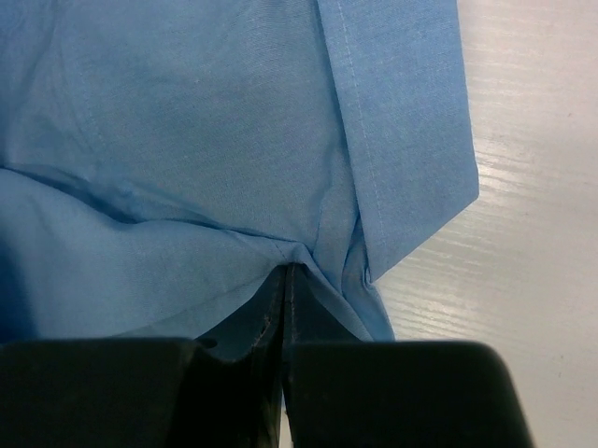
The range from the camera to pixel column 294, row 338 is 78 millimetres.
The extra depth of pixel column 129, row 21 over pixel column 65, row 386 is 106 millimetres.
Pixel column 417, row 140 lies at roughly 127 millimetres from the camera.
As the crow flies, pixel column 294, row 338 to pixel column 417, row 140 is 83 millimetres.
From the viewpoint of this photo, pixel column 439, row 59 is 123 millimetres away.
The scene depth at pixel column 488, row 329 is 141 millimetres.
The distance between the lens and pixel column 94, row 197 is 152 millimetres.
Pixel column 129, row 21 and pixel column 94, row 197 are 70 millimetres apart.
